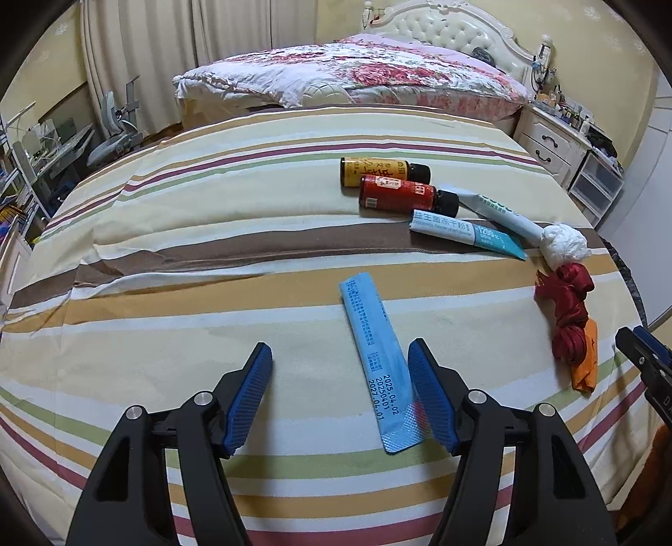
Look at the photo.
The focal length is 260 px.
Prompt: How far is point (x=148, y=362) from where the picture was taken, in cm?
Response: approximately 11.3 centimeters

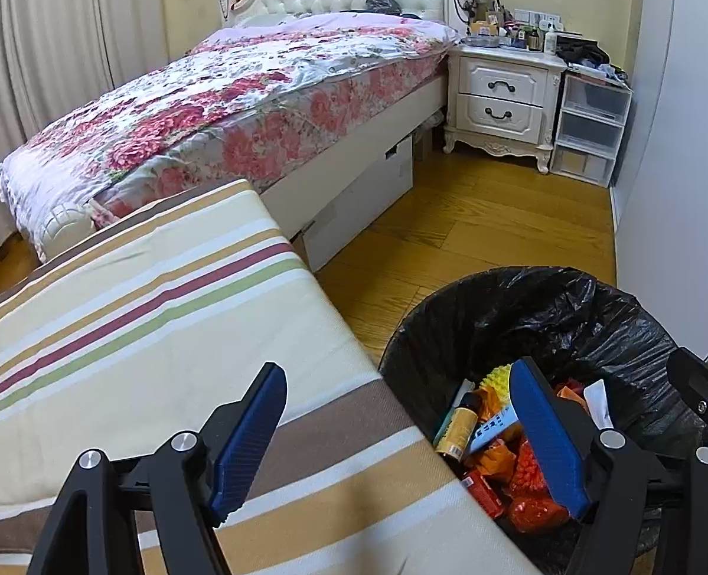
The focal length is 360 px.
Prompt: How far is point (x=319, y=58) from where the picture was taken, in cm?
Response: approximately 84.1 centimeters

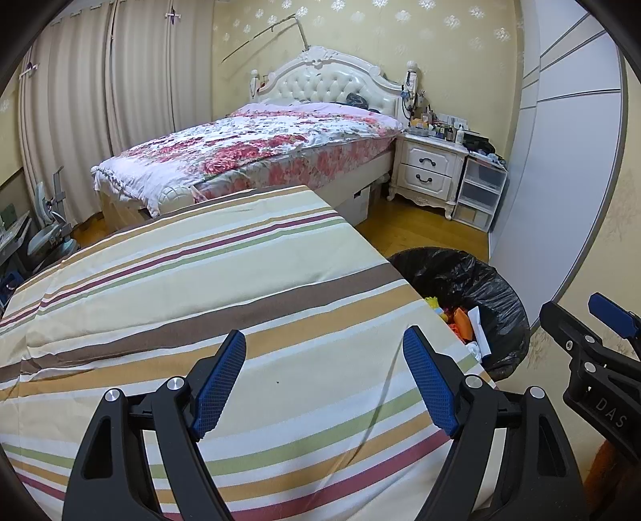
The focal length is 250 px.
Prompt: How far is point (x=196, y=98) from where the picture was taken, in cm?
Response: approximately 220.0 centimeters

